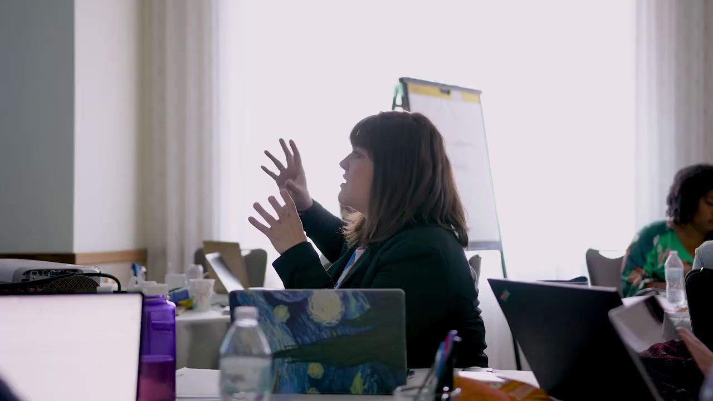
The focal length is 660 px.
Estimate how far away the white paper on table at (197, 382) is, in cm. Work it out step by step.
Opposite edges: (175, 384), (219, 384)
Real size ≈ 9.1 cm
Size in pixels = 219 − 175 = 44 px
Distance from the camera = focal length × real size / size in pixels = 660 × 9.1 / 44 = 136.5 cm
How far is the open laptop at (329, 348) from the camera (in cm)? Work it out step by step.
Opposite edges: (231, 319), (405, 320)
Real size ≈ 31.6 cm
Size in pixels = √((405 − 231)² + (320 − 319)²) = 174 px
Distance from the camera = focal length × real size / size in pixels = 660 × 31.6 / 174 = 119.9 cm
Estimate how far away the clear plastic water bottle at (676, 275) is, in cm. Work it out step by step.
Opposite edges: (672, 250), (676, 306)
Real size ≈ 24.5 cm
Size in pixels = √((676 − 672)² + (306 − 250)²) = 56 px
Distance from the camera = focal length × real size / size in pixels = 660 × 24.5 / 56 = 288.8 cm
